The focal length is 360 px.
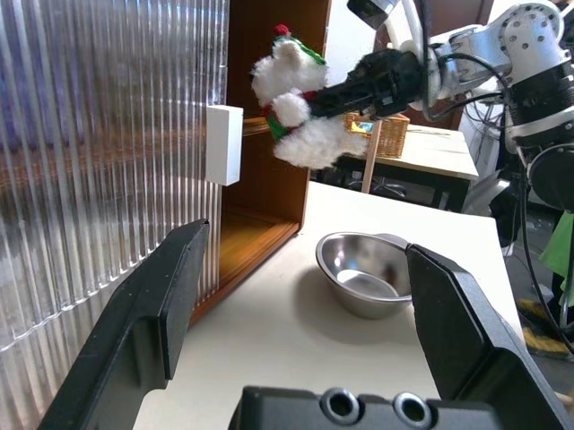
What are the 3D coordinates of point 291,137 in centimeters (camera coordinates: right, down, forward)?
(0.3, -7.0, 31.1)

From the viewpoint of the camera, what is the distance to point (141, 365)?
0.07 metres

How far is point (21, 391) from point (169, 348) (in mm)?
143

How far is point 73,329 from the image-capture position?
0.589 feet

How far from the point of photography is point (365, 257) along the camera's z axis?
42.8 centimetres

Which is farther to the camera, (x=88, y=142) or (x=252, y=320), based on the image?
(x=252, y=320)

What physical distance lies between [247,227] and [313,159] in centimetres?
19.0

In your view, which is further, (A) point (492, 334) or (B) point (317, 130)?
(B) point (317, 130)

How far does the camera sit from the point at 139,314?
6.6cm

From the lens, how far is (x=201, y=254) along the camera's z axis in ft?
0.32

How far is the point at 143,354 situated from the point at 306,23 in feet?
1.30

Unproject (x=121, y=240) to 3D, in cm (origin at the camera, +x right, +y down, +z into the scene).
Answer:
(-9.2, 1.3, 19.7)

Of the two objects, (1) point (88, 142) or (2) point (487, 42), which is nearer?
(1) point (88, 142)

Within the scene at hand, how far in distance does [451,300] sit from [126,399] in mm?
70

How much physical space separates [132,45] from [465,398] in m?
0.19

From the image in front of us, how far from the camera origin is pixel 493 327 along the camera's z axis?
70 mm

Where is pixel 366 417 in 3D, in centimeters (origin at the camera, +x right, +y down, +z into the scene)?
(1.3, 3.3, 5.9)

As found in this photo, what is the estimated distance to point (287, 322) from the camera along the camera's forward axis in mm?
346

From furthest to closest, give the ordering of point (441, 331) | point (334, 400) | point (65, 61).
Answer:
point (65, 61)
point (441, 331)
point (334, 400)

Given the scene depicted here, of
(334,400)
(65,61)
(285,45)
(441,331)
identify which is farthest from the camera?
(285,45)

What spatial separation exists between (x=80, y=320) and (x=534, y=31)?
400 millimetres

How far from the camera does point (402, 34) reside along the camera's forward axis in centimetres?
30.3

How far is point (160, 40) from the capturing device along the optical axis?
0.615ft
